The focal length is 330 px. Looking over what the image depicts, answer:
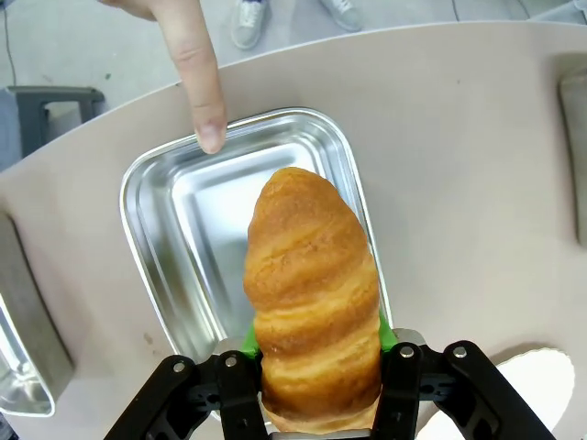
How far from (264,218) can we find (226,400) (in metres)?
0.06

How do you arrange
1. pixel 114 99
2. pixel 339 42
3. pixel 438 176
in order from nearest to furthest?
1. pixel 339 42
2. pixel 438 176
3. pixel 114 99

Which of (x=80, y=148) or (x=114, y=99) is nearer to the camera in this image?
(x=80, y=148)

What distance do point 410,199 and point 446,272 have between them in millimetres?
66

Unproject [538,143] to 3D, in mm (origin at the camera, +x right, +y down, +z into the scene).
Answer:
(203, -67, 216)

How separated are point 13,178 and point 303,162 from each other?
9.52 inches

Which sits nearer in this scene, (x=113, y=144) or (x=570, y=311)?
(x=113, y=144)

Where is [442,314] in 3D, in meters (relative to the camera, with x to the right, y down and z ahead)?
(0.120, 0.072, 0.243)

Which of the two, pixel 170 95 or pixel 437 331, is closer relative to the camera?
pixel 170 95

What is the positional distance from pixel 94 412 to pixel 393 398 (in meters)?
0.32

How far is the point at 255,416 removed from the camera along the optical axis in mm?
80

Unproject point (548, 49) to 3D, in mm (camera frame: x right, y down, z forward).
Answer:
(223, -154, 199)

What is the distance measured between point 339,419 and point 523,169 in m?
0.23

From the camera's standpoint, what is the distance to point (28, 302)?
8.32 inches

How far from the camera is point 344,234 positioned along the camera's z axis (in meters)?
0.11

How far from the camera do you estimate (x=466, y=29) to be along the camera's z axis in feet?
0.65

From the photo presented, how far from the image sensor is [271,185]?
115 mm

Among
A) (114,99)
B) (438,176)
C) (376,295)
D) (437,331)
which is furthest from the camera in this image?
(114,99)

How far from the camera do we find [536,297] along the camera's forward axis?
245 mm

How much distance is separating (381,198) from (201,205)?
12.1cm

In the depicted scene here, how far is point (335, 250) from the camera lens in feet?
0.34

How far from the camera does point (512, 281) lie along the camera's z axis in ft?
0.79

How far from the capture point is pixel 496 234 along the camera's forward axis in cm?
23.1
